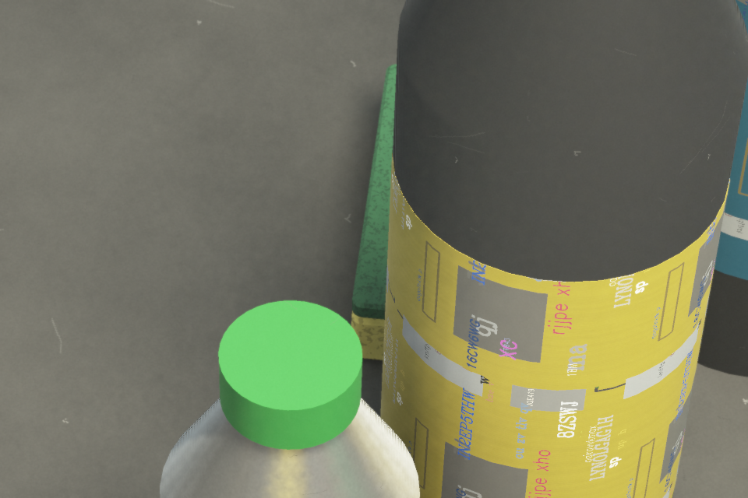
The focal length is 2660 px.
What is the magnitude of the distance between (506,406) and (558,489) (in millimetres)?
32

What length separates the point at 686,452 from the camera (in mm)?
735

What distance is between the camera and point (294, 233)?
2.581 feet

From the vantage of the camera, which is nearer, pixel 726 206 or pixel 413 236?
pixel 413 236

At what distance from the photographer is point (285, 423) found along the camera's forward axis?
0.55 metres

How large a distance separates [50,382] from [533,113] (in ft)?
0.80

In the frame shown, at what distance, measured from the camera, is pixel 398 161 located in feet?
1.93

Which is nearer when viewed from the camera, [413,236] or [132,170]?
[413,236]

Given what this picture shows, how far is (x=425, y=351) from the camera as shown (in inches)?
24.12

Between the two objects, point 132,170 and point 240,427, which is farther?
point 132,170

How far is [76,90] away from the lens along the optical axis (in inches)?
32.48

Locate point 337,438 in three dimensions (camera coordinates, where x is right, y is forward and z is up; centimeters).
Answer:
(-0.8, 56.2, -4.0)

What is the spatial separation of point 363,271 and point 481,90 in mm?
201

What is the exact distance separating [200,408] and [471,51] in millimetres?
222

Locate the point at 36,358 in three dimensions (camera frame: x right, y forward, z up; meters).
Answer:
(-0.095, 0.751, -0.031)

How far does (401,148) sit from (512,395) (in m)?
0.07

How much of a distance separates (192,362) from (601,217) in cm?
21.9

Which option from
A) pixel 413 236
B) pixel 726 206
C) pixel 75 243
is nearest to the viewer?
pixel 413 236

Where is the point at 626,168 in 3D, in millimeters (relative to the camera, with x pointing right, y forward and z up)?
(52, 550, 17)

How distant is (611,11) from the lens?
1.754 ft

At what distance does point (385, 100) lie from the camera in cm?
79.1

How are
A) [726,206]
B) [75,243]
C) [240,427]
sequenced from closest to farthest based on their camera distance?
[240,427] → [726,206] → [75,243]

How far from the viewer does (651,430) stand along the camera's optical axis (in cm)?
62.7
